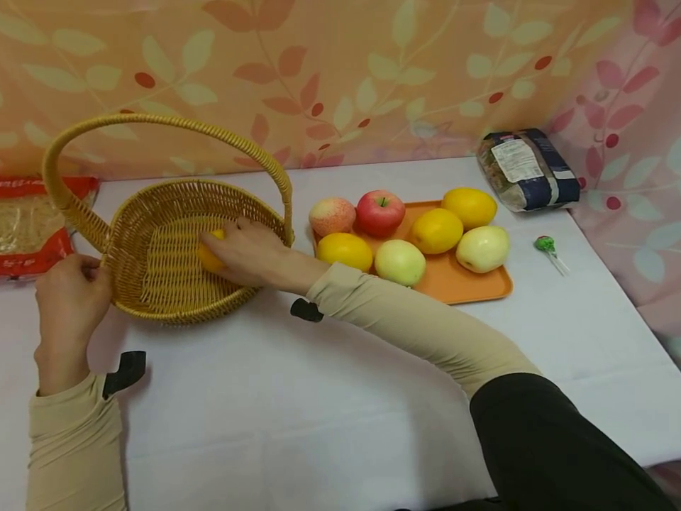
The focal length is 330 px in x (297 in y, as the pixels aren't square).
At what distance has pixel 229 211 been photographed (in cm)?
54.8

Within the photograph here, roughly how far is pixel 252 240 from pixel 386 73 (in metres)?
0.360

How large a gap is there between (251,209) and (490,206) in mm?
391

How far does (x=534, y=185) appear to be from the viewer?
24.57 inches

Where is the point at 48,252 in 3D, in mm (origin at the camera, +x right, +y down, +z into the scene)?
(-431, -5, 462)

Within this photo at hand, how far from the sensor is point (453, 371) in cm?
32.5

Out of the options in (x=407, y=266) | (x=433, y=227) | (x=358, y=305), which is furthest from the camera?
(x=433, y=227)

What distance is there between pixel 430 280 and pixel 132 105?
535mm

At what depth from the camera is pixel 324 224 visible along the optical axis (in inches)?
20.09

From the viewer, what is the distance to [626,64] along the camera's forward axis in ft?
1.796

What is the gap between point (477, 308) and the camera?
0.526 m

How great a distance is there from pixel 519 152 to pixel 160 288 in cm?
69.1

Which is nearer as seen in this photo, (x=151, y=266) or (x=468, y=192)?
(x=151, y=266)

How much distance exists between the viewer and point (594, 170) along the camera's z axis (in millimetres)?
620

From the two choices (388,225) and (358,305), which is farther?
(388,225)

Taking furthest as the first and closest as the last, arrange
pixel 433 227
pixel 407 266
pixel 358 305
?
pixel 433 227 → pixel 407 266 → pixel 358 305

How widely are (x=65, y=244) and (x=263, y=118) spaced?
37.2cm

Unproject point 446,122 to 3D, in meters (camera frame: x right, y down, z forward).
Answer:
(0.200, -0.278, 0.641)

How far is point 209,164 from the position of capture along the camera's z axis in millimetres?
605

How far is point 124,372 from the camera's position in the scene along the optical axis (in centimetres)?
36.2

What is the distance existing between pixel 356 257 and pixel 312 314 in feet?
0.419

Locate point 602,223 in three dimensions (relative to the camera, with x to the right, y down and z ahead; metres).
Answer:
(0.455, -0.062, 0.612)

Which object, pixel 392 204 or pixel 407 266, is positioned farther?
pixel 392 204
